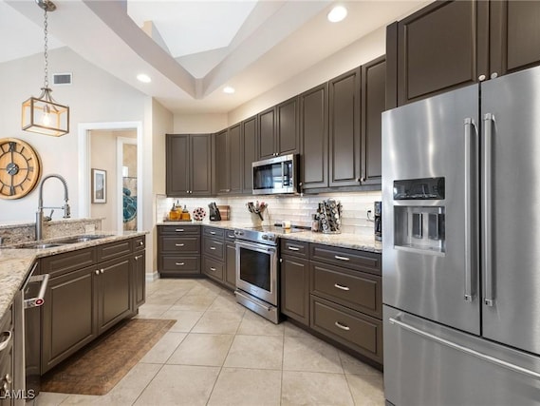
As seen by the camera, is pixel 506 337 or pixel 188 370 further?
pixel 188 370

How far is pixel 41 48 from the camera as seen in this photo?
4.59 meters

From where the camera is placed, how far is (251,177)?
3.81 meters

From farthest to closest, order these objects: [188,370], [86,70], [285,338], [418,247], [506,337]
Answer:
[86,70] > [285,338] > [188,370] > [418,247] > [506,337]

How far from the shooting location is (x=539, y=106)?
3.51 feet

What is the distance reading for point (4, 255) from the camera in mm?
1720

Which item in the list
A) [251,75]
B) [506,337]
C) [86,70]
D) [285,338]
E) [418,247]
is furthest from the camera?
[86,70]

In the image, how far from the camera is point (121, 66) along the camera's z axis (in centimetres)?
333

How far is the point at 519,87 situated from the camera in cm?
112

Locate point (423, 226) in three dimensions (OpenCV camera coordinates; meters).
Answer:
(0.93, 0.14, 1.56)

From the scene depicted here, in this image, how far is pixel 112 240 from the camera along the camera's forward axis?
2496mm

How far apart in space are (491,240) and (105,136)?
6.45 meters

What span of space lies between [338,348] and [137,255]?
2.30 metres

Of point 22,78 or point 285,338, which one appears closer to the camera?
point 285,338

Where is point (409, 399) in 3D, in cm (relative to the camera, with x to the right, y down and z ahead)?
(81, 114, 149)

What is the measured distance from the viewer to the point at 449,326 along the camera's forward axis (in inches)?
52.7

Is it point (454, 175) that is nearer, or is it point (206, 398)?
point (454, 175)

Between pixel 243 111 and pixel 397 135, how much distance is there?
3434 millimetres

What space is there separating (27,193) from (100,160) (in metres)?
1.32

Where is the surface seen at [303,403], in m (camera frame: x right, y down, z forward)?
(0.22, 1.28, 1.66)

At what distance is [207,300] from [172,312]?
0.49 m

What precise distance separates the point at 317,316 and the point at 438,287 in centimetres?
125

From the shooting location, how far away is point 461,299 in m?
1.28
